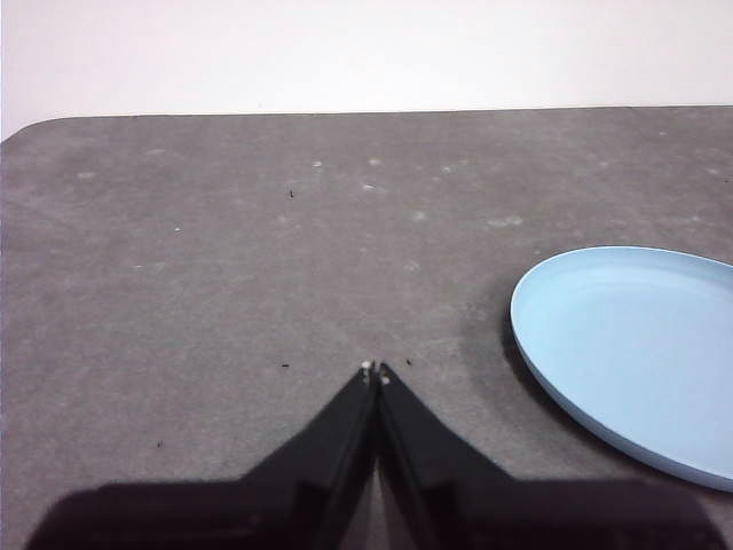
TCP approach distance the wide light-blue matte plate at (624, 327)	18.5 cm
left/right shift for the wide light-blue matte plate at (624, 327)	Right by 15.8 cm
